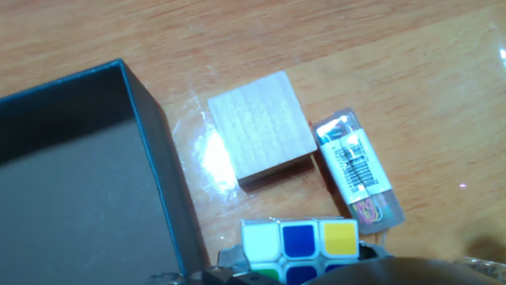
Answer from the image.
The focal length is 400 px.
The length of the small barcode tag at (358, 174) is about 1.4 inches.
